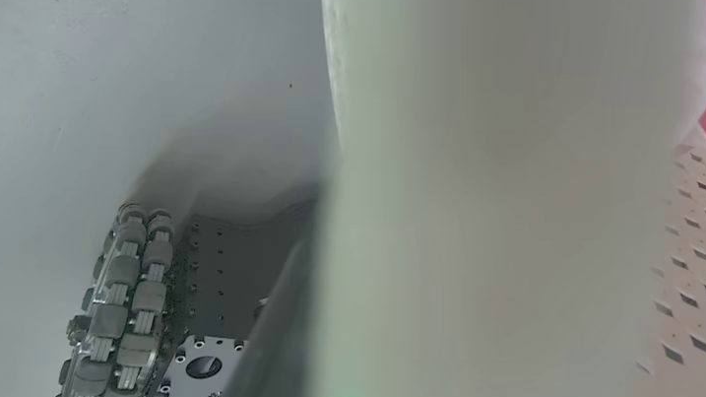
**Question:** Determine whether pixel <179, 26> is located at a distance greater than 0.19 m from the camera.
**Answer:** yes

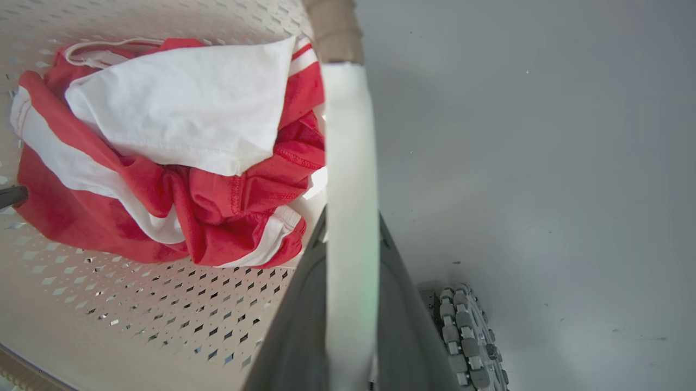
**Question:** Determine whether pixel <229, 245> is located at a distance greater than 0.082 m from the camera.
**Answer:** yes

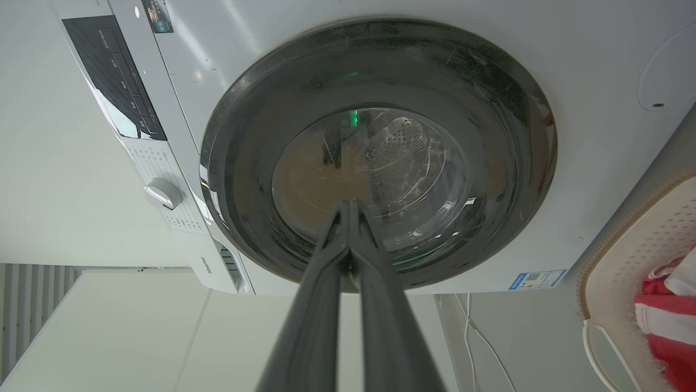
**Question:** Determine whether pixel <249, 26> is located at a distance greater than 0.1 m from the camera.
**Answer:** yes

